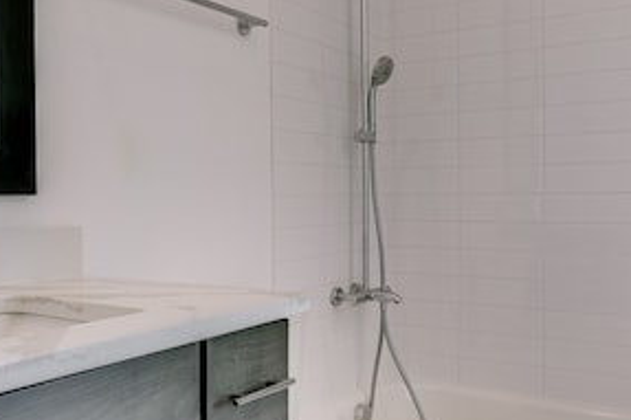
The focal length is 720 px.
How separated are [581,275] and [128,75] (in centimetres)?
155

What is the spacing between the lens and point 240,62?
1.87 m

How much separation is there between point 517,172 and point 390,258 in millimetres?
528

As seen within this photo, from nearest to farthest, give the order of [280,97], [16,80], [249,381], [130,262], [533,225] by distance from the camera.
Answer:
[249,381] < [16,80] < [130,262] < [280,97] < [533,225]

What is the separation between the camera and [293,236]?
2082mm

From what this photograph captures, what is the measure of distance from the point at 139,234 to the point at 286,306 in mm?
595

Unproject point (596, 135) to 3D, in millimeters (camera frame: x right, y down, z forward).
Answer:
(856, -229, 2312)

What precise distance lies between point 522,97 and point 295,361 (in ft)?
3.72

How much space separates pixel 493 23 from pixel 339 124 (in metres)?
0.62

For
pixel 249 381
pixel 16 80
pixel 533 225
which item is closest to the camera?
pixel 249 381

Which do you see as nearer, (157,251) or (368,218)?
(157,251)

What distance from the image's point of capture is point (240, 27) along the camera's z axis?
1.86m

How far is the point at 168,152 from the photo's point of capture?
160 cm

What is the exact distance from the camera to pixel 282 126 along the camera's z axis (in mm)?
2046

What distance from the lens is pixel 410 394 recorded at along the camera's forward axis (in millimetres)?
2350

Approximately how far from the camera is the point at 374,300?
2361mm

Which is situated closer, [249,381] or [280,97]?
[249,381]

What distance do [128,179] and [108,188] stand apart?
0.06 m

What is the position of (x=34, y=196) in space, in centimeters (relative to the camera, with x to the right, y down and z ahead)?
(-52, -2, 128)

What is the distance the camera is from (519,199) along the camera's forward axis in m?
2.42

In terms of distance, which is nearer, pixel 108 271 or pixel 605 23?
pixel 108 271

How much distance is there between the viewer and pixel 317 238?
2.21 meters

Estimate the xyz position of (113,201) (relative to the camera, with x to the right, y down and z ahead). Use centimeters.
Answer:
(-42, -2, 145)
